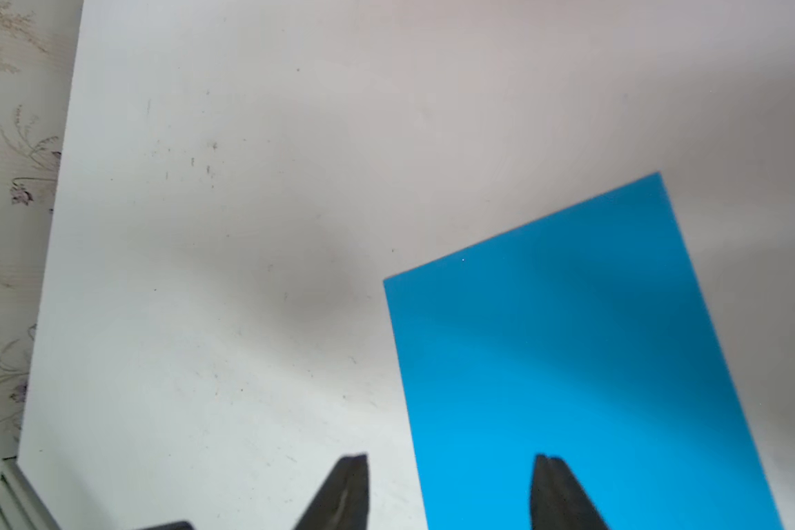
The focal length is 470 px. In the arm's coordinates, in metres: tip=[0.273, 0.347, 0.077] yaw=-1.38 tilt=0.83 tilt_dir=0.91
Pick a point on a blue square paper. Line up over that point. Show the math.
Blue square paper: at (557, 348)
Spot straight below the gripper: (570, 407)
Error right in the picture ~ -0.005 m
Error up in the picture ~ 0.018 m
Picture right, in the arm's axes = (cos(yaw), sin(yaw)) = (cos(-1.38), sin(-1.38)) = (0.190, -0.982)
Picture up, in the arm's axes = (-sin(yaw), cos(yaw)) = (0.982, 0.190)
Move = error right * picture right + error up * picture up = -0.005 * (0.190, -0.982) + 0.018 * (0.982, 0.190) = (0.017, 0.008) m
Goal = tip + move = (0.273, 0.347) + (0.017, 0.008) = (0.290, 0.355) m
Length of the move = sqrt(0.017**2 + 0.008**2) = 0.019 m
Lined up before the move (within 0.02 m)? 0.019 < 0.02, so yes
